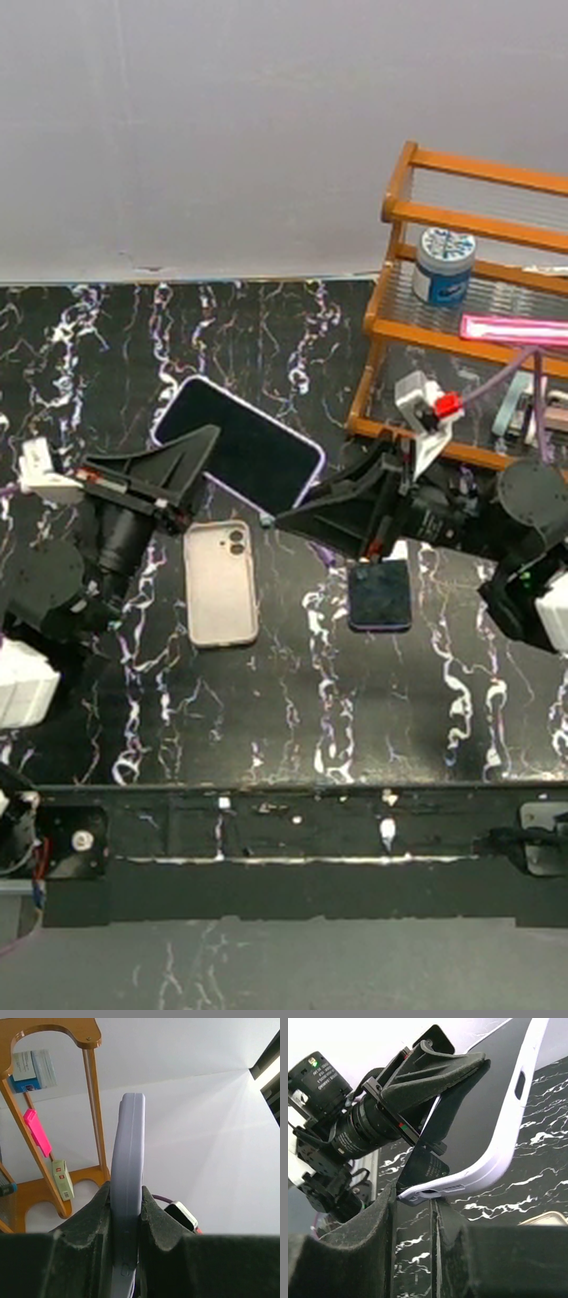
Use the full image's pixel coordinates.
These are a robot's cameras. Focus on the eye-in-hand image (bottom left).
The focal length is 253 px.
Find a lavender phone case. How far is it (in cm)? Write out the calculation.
Pixel: (127, 1152)
Edges: (110, 1194), (142, 1196)
Apparent span = √((142 - 110)² + (1196 - 1194)²) = 32 px
Real span ≈ 1.3 cm
Distance from the camera = focal length · real span / apparent span = 253 · 1.3 / 32 = 10.3 cm
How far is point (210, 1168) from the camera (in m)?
0.85
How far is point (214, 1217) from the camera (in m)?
0.80
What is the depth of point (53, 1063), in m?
0.73
